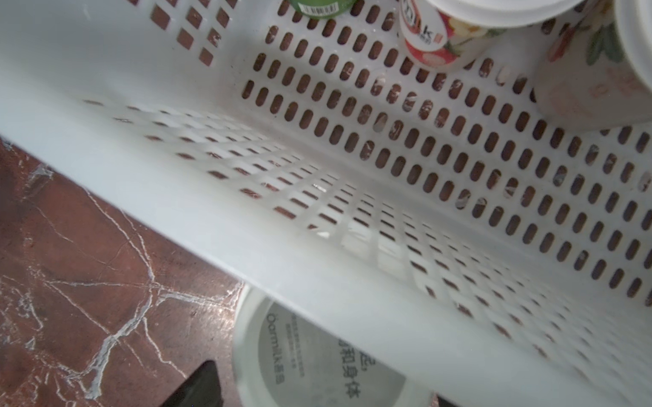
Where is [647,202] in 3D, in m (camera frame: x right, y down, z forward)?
(0.164, 0.000, 0.146)

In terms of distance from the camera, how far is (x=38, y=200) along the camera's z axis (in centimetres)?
18.5

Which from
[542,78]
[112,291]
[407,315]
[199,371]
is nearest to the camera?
[407,315]

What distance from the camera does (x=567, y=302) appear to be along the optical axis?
0.414 ft

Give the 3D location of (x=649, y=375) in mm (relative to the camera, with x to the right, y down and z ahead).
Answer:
(103, 51, 89)

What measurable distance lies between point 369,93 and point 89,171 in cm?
13.1

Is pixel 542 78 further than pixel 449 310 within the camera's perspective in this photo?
Yes

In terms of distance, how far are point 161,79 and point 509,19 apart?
0.438ft

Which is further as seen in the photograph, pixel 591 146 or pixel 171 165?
pixel 591 146

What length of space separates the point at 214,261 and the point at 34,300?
0.209m

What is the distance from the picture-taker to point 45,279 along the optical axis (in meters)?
0.184

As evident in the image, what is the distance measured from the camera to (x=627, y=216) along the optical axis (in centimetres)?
14.8

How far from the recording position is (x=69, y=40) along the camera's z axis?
9.5cm

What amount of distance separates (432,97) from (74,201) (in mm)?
225

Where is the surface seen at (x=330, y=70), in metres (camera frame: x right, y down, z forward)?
(0.003, -0.070, 0.165)

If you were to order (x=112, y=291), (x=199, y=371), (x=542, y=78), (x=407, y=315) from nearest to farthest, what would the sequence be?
(x=407, y=315) → (x=199, y=371) → (x=542, y=78) → (x=112, y=291)

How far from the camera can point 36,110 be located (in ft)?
0.225

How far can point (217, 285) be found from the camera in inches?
6.79

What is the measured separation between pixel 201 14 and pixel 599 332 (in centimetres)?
21.2

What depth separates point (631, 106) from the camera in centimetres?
10.4

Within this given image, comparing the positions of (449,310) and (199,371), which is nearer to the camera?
(449,310)

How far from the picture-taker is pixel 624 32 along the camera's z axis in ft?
0.285

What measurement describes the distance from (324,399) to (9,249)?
22.7cm
